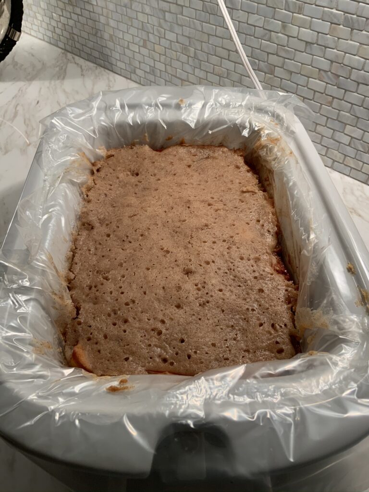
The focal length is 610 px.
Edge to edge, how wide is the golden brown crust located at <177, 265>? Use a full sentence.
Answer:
The golden brown crust located at <177, 265> has a width of 21.9 centimeters.
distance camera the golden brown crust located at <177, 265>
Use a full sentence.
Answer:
The golden brown crust located at <177, 265> is at a depth of 62.5 centimeters.
